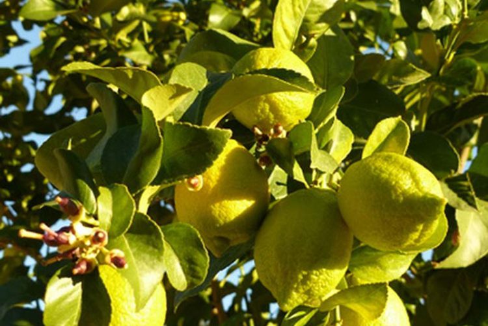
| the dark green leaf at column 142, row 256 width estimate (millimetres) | 34 |
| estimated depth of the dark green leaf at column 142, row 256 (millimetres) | 684 |
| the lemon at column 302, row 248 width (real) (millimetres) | 64 |
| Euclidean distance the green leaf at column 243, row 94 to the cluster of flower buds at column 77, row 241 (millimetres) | 166 |
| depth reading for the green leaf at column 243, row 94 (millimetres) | 768 |
